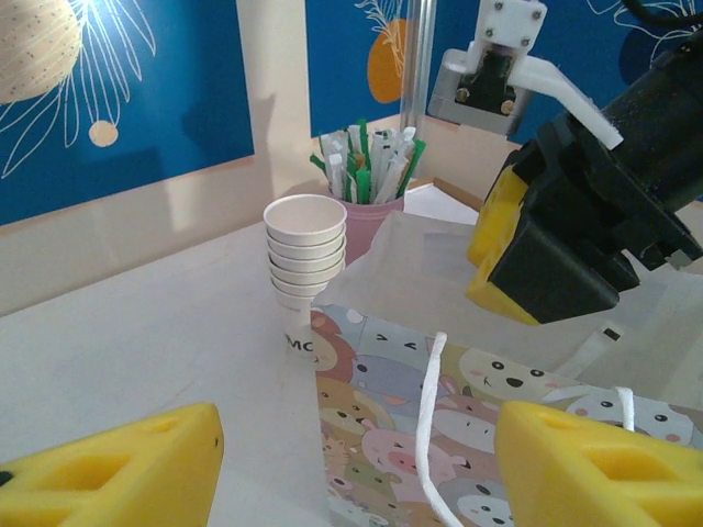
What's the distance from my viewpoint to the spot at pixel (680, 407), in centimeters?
Around 18.0 cm
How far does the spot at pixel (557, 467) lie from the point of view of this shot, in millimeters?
Around 67 mm
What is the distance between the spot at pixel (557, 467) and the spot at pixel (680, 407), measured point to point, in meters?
Around 0.158 m
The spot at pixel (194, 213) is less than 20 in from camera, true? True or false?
False
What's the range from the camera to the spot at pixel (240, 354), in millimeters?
Around 551 mm
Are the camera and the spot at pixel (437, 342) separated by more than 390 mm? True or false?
False
